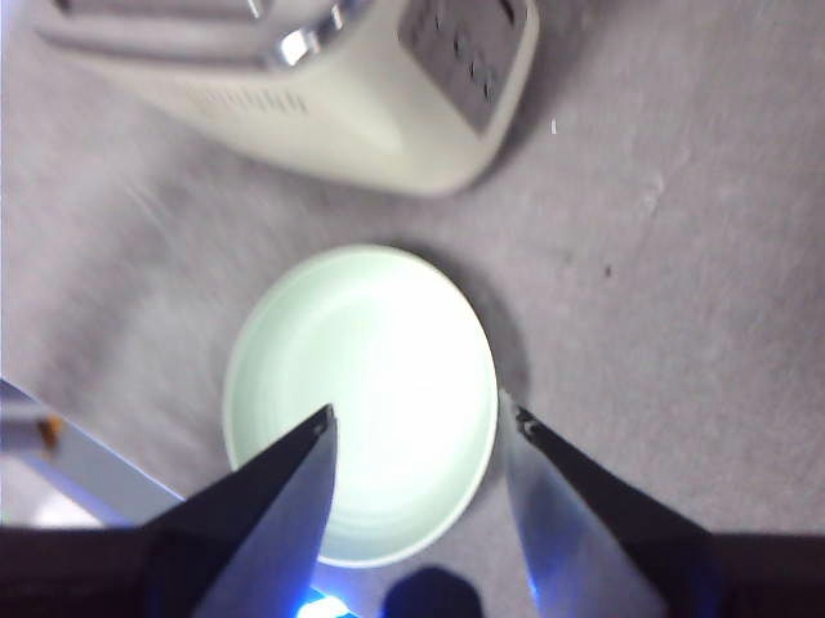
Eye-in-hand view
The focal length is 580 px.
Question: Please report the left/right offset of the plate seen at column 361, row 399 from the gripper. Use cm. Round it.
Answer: Taken left-right from the claw, the plate seen at column 361, row 399 is located 4cm left.

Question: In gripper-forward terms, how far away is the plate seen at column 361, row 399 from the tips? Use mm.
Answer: Moving straight along its axis, the tool tip reaches the level of the plate seen at column 361, row 399 after 229mm.

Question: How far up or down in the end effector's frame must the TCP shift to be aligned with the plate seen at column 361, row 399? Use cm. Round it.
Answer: In the gripper frame, the vertical correction needed to align with the plate seen at column 361, row 399 is 13cm down.

